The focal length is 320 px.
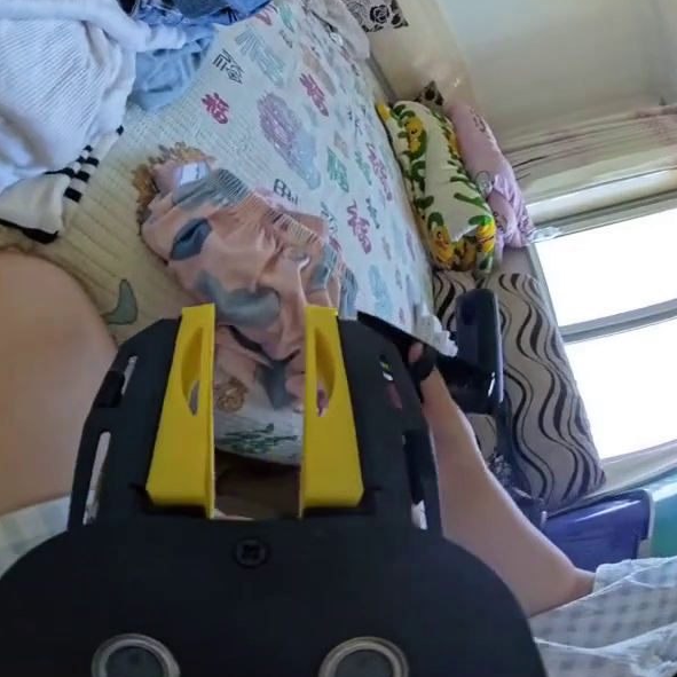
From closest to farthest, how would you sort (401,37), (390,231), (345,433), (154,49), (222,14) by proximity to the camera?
(345,433) < (154,49) < (222,14) < (390,231) < (401,37)

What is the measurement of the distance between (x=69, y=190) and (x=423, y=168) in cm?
127.1

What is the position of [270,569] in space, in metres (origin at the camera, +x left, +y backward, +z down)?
(0.009, -0.047, 0.040)

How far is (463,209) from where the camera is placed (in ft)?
3.54

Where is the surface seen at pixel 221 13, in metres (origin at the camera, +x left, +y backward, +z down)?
(0.091, -0.190, -0.312)

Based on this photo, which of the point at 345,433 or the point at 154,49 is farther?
the point at 154,49

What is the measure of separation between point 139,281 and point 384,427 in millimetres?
187

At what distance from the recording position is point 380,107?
41.58 inches

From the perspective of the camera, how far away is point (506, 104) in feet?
5.00

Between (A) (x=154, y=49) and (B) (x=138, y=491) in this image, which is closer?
(B) (x=138, y=491)

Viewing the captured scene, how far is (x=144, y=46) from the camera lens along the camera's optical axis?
131 millimetres

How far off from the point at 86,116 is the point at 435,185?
1.24m

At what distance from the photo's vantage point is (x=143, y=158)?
18.5 centimetres

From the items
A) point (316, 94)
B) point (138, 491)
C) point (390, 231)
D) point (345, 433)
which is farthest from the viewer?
point (390, 231)

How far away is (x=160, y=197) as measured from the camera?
191mm

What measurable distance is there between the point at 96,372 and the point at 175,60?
0.900ft

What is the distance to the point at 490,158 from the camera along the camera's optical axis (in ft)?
3.68

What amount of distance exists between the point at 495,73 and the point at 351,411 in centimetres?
217.7

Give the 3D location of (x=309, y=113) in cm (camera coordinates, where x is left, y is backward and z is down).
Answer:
(3.2, -47.9, -39.3)

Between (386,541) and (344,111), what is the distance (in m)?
0.84

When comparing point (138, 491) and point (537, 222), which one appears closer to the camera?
point (138, 491)

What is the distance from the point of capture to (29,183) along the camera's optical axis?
98 millimetres

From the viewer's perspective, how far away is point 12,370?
9.7 cm
